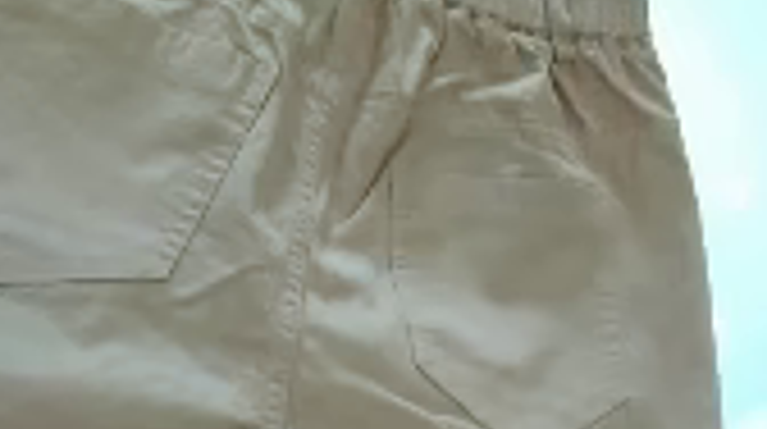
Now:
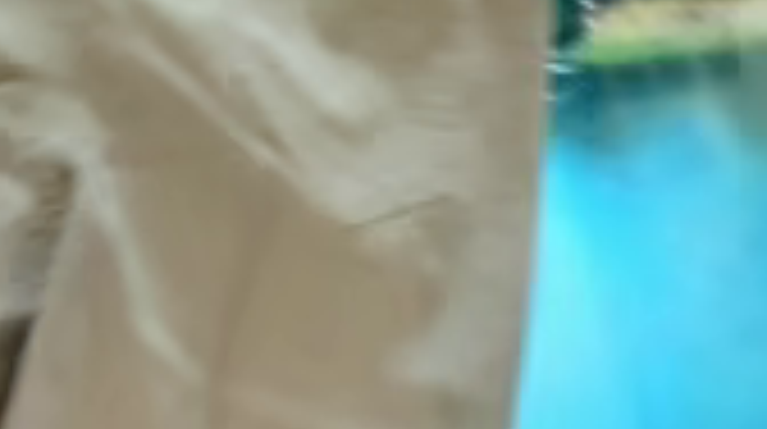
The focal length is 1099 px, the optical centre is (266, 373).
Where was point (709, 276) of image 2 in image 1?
out of view
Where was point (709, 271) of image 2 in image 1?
out of view
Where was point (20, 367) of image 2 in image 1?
out of view
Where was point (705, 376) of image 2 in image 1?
out of view
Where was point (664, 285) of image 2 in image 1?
out of view
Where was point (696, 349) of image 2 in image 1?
out of view
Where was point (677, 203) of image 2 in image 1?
out of view
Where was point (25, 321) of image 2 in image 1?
out of view
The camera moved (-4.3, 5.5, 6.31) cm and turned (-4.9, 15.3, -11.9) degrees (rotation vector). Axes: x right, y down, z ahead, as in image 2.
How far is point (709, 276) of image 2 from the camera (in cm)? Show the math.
Same point in image 1: out of view, so can't triangulate
Estimated depth ≈ 52.4 cm
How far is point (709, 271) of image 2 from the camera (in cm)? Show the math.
Same point in image 1: out of view, so can't triangulate
Estimated depth ≈ 52.4 cm
